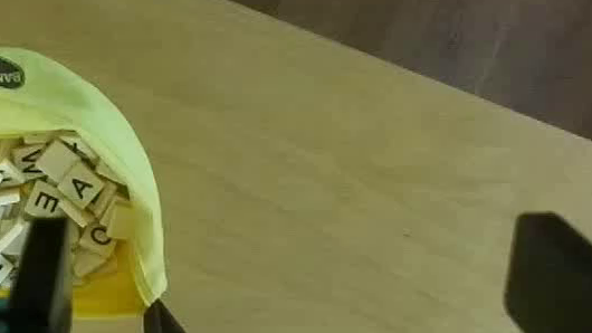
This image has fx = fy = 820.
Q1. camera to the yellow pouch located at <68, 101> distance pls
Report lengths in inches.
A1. 14.9 in

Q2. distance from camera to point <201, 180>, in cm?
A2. 44.6 cm

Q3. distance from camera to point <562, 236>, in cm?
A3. 15.5 cm

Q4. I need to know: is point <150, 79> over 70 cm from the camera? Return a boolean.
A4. false

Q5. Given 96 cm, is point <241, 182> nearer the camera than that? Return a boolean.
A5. true

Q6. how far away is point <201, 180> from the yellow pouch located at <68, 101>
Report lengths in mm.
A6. 97 mm

